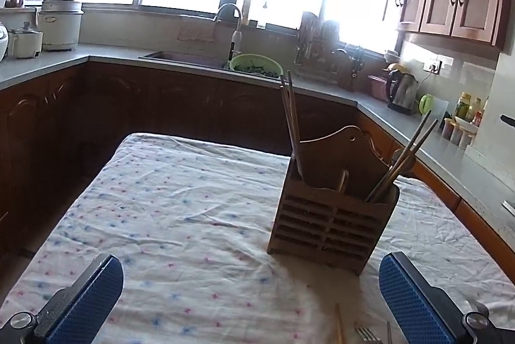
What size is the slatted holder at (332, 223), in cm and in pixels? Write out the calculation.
Actual size ≈ 19.2 cm
Opposite edges: (322, 262), (357, 127)
Size in pixels = √((357 - 322)² + (262 - 127)²) = 139 px
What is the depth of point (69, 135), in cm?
141.3
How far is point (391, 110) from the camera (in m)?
1.58
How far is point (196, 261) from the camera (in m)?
0.38
